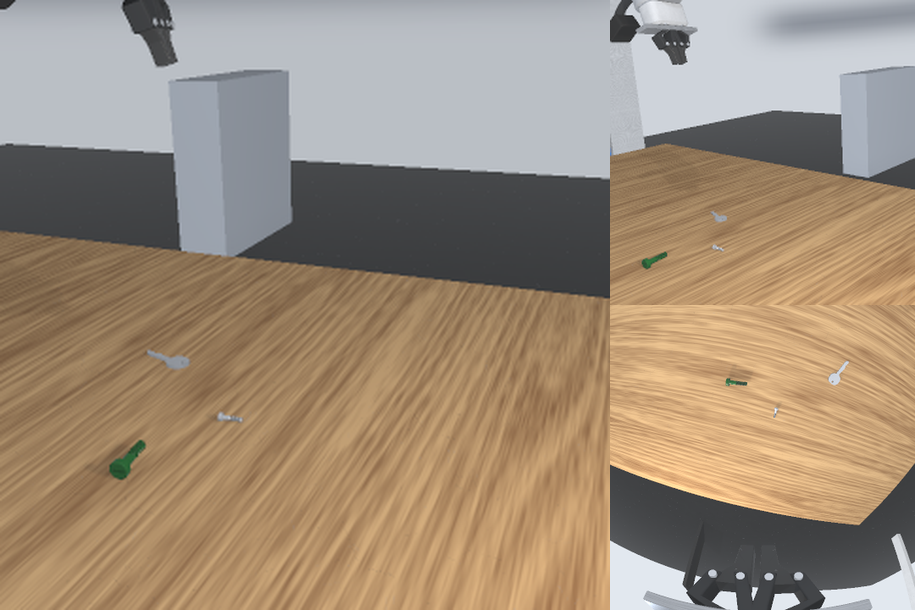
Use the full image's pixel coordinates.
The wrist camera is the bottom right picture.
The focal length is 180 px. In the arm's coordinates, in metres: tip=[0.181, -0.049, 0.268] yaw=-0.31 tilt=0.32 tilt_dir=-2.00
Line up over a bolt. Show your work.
Bolt: pixel (734, 382)
Spot straight below the gripper: (773, 397)
Offset right in the image ~ -0.070 m
Offset up in the image ~ 0.035 m
Image right, in the arm's axes = (cos(yaw), sin(yaw)) = (cos(-0.31), sin(-0.31)) = (0.952, -0.305)
Image up, in the arm's axes = (-sin(yaw), cos(yaw)) = (0.305, 0.952)
Move = offset right * image right + offset up * image up = -0.070 * (0.952, -0.305) + 0.035 * (0.305, 0.952) = (-0.056, 0.055) m
Target = tip + move = (0.181, -0.049) + (-0.056, 0.055) = (0.125, 0.006) m
Length of the move = sqrt((-0.056)**2 + 0.055**2) = 0.078 m
Lined up to begin with (within 0.02 m)? 0.078 >= 0.02, so no
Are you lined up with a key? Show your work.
Key: pixel (836, 376)
Spot straight below the gripper: (773, 397)
Offset right in the image ~ 0.118 m
Offset up in the image ~ 0.049 m
Image right, in the arm's axes = (cos(yaw), sin(yaw)) = (cos(-0.31), sin(-0.31)) = (0.952, -0.305)
Image up, in the arm's axes = (-sin(yaw), cos(yaw)) = (0.305, 0.952)
Move = offset right * image right + offset up * image up = 0.118 * (0.952, -0.305) + 0.049 * (0.305, 0.952) = (0.127, 0.011) m
Target = tip + move = (0.181, -0.049) + (0.127, 0.011) = (0.308, -0.038) m
Length of the move = sqrt(0.127**2 + 0.011**2) = 0.127 m
Lined up (within 0.02 m)? 0.127 >= 0.02, so no
